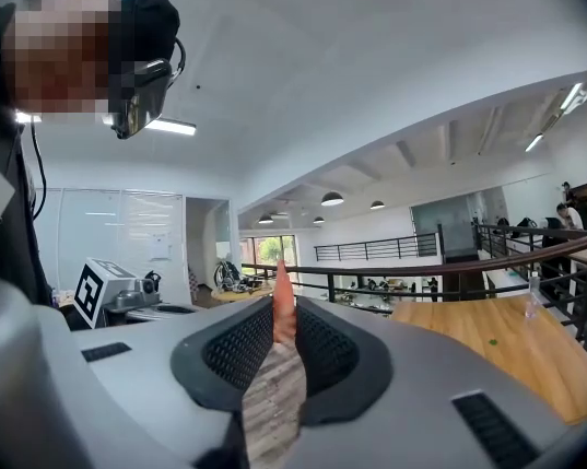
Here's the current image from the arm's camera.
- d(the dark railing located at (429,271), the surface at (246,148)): 3.35 m
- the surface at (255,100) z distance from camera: 2.04 m
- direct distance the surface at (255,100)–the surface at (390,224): 5.78 m
